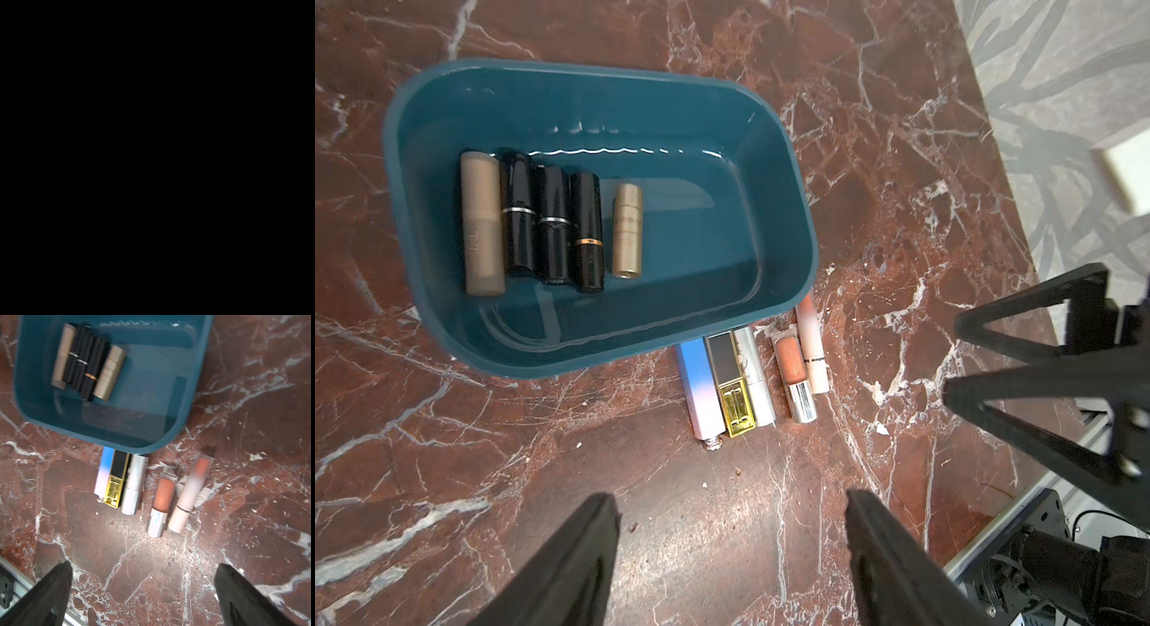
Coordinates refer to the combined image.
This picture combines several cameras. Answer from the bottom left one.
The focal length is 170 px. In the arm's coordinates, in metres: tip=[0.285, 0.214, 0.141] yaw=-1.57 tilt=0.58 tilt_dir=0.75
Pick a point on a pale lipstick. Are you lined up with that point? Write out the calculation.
Pale lipstick: at (187, 492)
Where the gripper would land: (185, 514)
Offset right in the picture: about 0.002 m
Offset up in the picture: about 0.024 m
Picture right, in the arm's axes = (cos(yaw), sin(yaw)) = (cos(-1.57), sin(-1.57)) = (0.001, -1.000)
Picture up, in the arm's axes = (-sin(yaw), cos(yaw)) = (1.000, 0.001)
Move = offset right * picture right + offset up * picture up = 0.002 * (0.001, -1.000) + 0.024 * (1.000, 0.001) = (0.024, -0.002) m
Goal = tip + move = (0.285, 0.214) + (0.024, -0.002) = (0.309, 0.212) m
Length of the move = sqrt(0.024^2 + (-0.002)^2) = 0.024 m
Lined up (within 0.02 m)? 0.024 >= 0.02, so no
